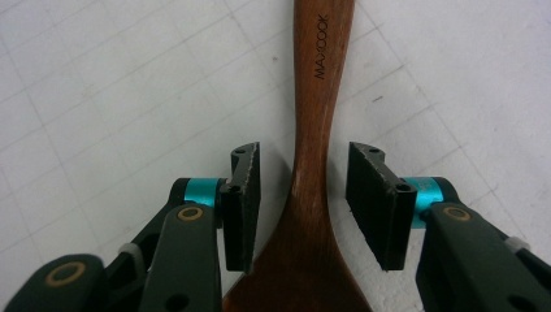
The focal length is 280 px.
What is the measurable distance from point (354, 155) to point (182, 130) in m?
0.07

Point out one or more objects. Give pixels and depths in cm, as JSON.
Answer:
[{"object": "wooden spoon", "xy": [315, 117], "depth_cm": 8.9}]

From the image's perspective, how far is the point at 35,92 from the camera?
12.0 centimetres

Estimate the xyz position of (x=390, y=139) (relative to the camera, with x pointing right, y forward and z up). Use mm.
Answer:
(44, 107, 6)

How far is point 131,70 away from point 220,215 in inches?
3.34

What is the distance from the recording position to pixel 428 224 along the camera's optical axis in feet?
0.21

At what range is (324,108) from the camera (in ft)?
0.29

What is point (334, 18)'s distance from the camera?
90 mm

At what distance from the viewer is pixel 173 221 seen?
0.06 metres

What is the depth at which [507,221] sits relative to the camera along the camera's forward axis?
3.95 inches

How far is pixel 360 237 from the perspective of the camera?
104 mm

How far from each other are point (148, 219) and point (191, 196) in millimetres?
52

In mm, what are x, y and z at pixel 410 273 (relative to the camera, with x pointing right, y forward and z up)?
(49, 101, -42)

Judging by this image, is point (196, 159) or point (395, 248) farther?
point (196, 159)

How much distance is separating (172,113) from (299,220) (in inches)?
2.67

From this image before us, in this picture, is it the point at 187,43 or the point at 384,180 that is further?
the point at 187,43

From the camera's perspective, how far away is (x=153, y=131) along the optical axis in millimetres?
114
